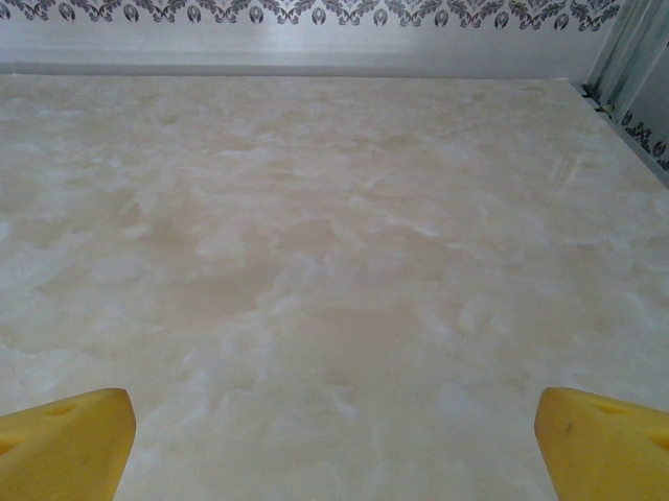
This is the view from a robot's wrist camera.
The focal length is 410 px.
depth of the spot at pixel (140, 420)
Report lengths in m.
0.171 metres.
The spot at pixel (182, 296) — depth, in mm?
216 millimetres.
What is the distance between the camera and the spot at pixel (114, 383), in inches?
7.2 inches.
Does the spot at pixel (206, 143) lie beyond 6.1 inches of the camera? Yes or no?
Yes.
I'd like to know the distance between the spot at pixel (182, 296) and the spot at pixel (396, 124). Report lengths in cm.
22.3 centimetres.
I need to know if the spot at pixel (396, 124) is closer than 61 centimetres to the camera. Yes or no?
Yes.
